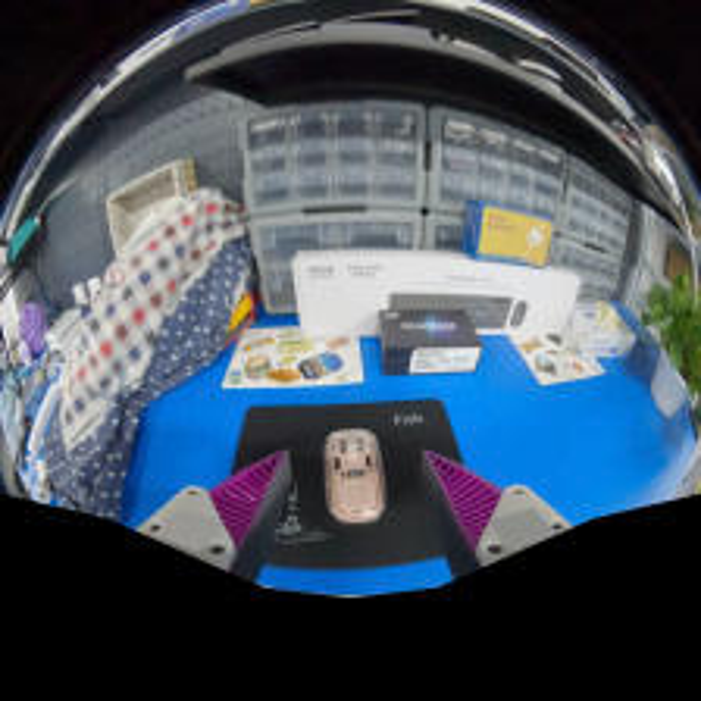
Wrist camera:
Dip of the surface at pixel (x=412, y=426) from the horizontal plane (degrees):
1
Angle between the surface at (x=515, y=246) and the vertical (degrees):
1
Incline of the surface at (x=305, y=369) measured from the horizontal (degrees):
2
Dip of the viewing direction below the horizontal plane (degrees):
39
